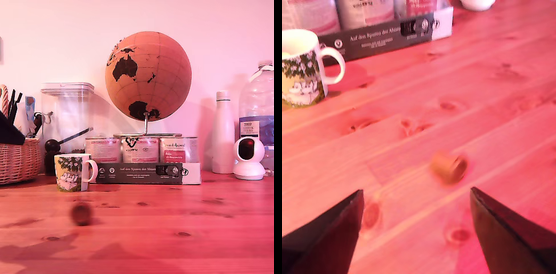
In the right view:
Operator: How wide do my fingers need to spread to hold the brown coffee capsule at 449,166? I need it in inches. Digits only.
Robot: 1.5
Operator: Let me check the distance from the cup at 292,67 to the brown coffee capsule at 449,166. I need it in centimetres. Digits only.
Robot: 22.3
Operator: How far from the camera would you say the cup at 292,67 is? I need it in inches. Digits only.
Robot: 12.4
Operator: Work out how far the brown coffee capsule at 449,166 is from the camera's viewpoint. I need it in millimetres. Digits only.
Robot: 284
